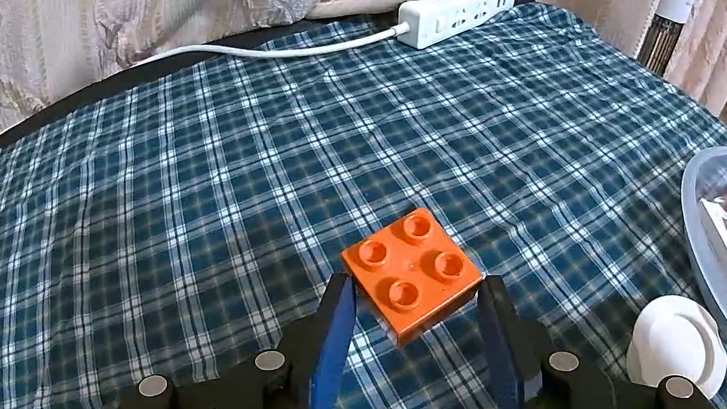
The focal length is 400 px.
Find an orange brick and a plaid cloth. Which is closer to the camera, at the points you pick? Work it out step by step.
Orange brick: pixel (411, 269), depth ~ 11.4 cm
Plaid cloth: pixel (158, 231), depth ~ 21.8 cm
Depths: 11.4 < 21.8
Answer: orange brick
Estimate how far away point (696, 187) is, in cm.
23.5
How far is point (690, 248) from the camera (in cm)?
19.9
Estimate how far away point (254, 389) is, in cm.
6.8
